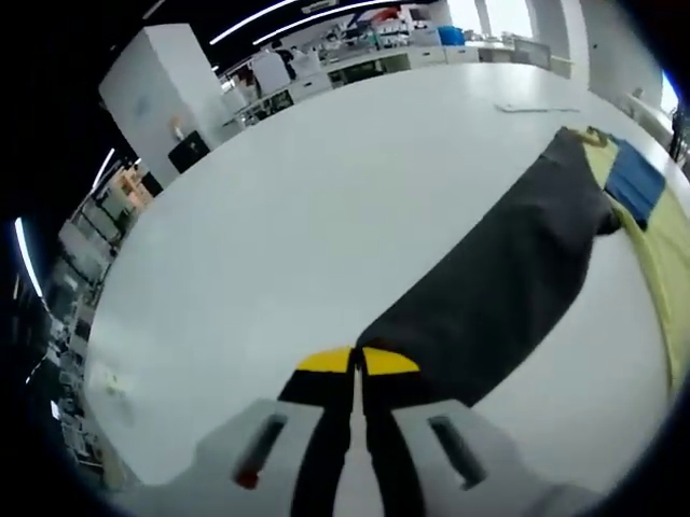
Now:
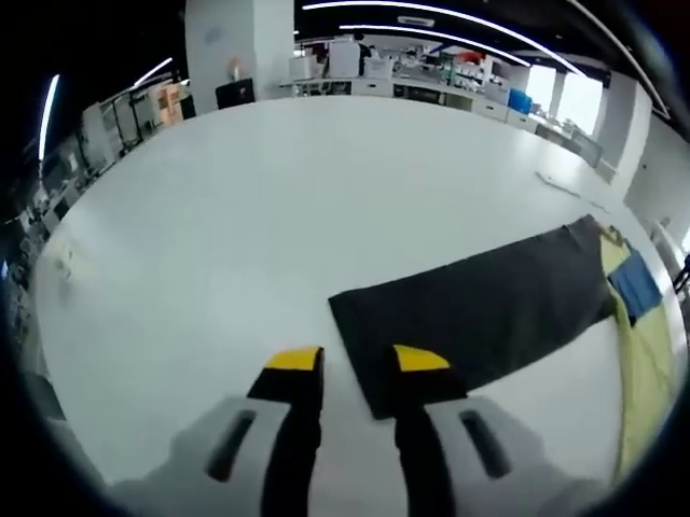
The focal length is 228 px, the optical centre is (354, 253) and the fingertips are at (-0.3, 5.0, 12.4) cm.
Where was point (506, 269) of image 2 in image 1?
[502, 234]
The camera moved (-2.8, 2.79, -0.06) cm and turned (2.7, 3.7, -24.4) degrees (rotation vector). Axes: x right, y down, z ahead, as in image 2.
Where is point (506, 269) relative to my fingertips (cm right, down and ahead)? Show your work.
Same point in image 1: (502, 234)
Lens distortion: too large to triangulate
Estimated depth ≈ 17.5 cm
Right of the camera ≈ 13.9 cm
Down from the camera ≈ 1.5 cm
From the fingertips = (right, down, depth) − fingertips = (13.9, 1.5, 17.5) − (-0.3, 5.0, 12.4) = (14.2, -3.5, 5.1) cm
Would closing now pinch that exact spot? no
